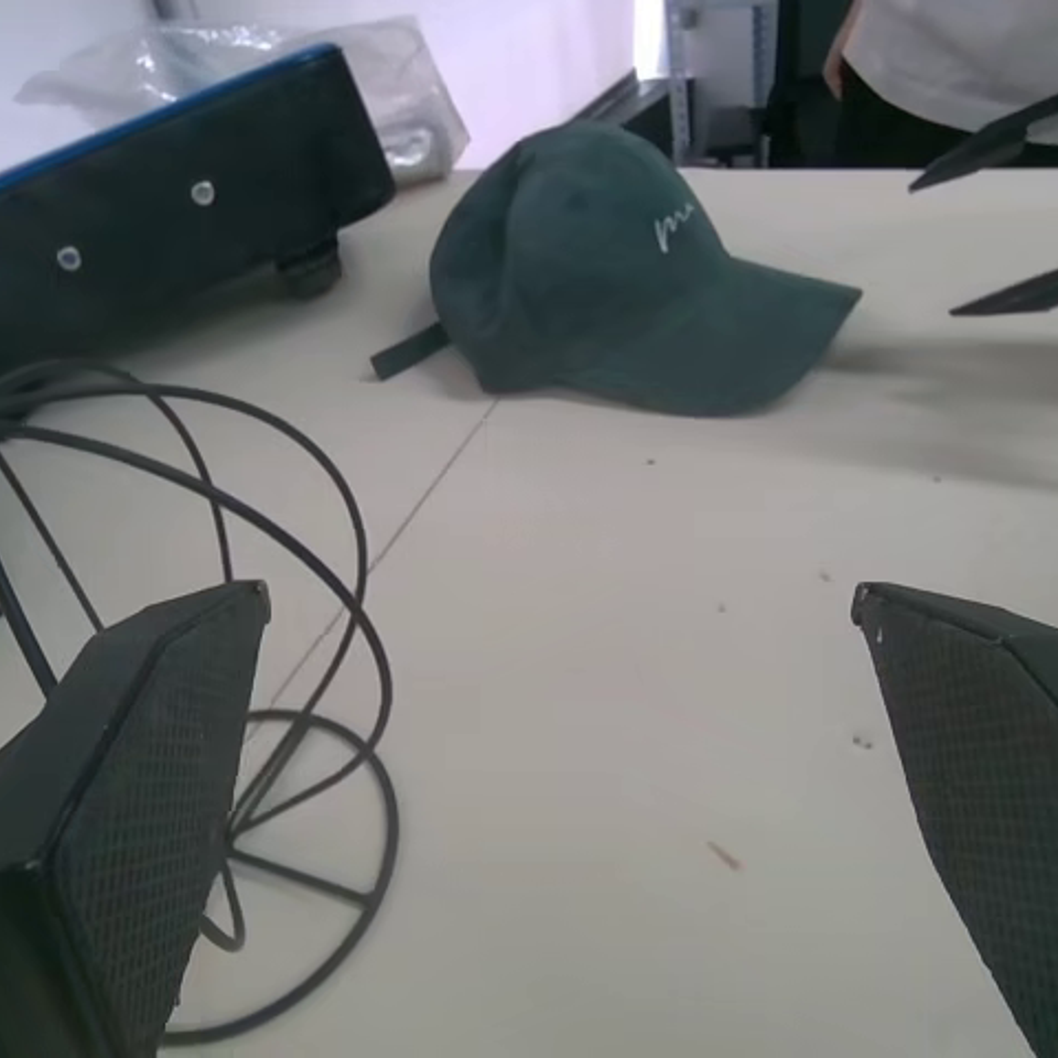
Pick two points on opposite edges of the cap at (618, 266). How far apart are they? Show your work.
Physical span ≈ 25.1 cm
Opposite edges: (436, 245), (860, 295)
Span in pixels = √((860 − 436)² + (295 − 245)²) = 427 px
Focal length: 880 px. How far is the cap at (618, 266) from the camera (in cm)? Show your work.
Distance from the camera = focal length × physical span ÷ span in pixels = 880 × 25.1 ÷ 427 = 51.7 cm
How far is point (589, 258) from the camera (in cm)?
47.1
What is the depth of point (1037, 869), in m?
0.071
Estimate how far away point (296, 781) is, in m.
0.321
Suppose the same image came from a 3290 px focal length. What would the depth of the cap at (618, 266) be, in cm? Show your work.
Distance from the camera = focal length × physical span ÷ span in pixels = 3290 × 25.1 ÷ 427 = 193.4 cm
